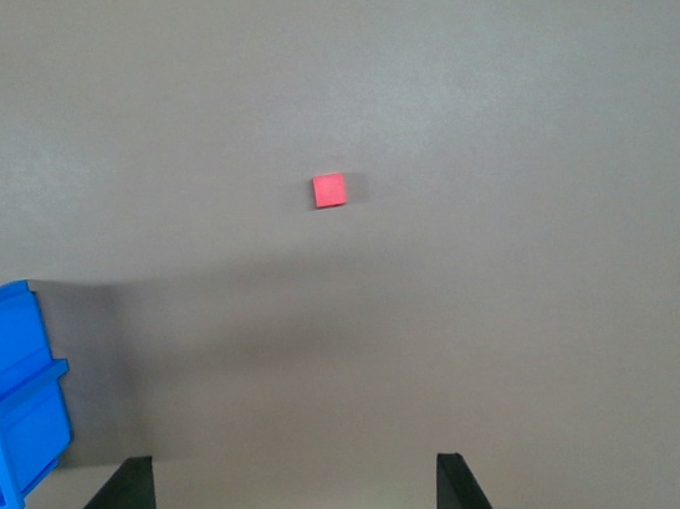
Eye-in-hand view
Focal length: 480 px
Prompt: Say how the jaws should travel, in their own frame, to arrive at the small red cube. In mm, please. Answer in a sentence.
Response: Measured from the fingertips in the gripper frame, the small red cube lies 16 mm right, 131 mm up and 413 mm forward.

